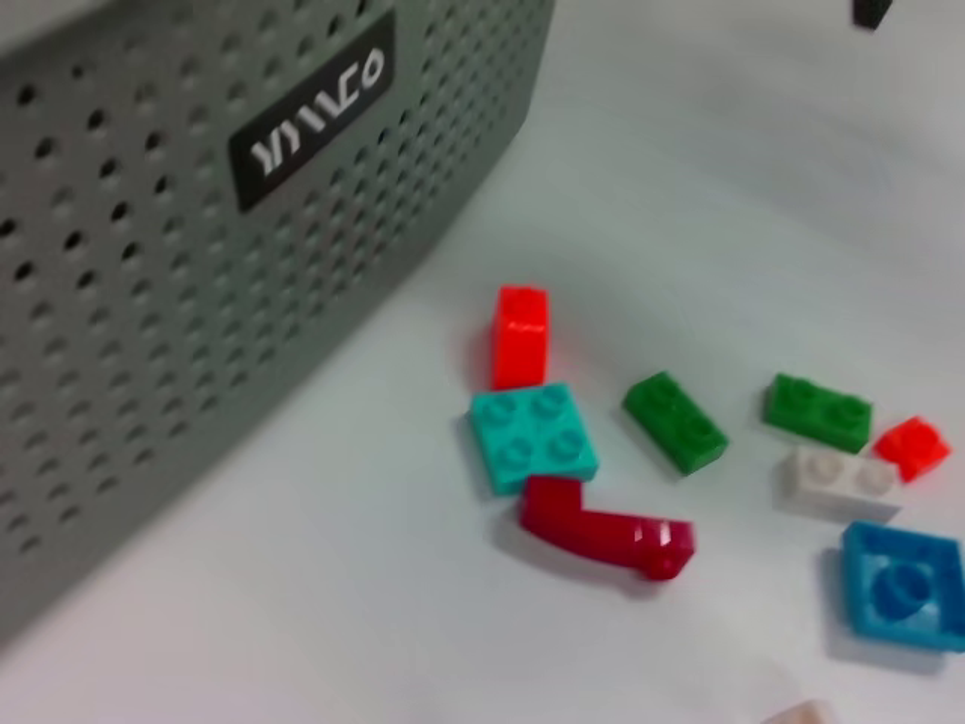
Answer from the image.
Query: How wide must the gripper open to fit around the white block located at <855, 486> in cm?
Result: Roughly 1.7 cm
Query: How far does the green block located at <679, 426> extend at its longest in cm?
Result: Roughly 3.2 cm
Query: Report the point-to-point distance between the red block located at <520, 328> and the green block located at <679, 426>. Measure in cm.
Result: Roughly 5.7 cm
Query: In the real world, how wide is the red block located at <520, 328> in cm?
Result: Roughly 1.7 cm
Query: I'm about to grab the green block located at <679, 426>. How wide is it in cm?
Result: Roughly 1.7 cm
